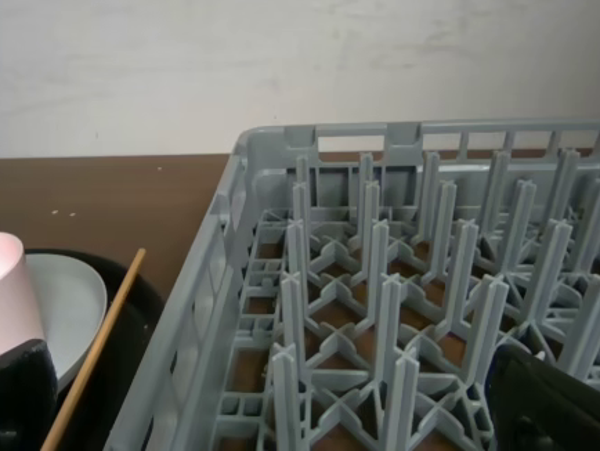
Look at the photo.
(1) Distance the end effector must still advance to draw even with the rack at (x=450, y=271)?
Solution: 0.184 m
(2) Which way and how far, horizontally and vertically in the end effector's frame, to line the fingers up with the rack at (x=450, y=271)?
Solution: Right: 0.124 m / down: 0.098 m
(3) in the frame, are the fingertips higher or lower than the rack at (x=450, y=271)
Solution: Lower
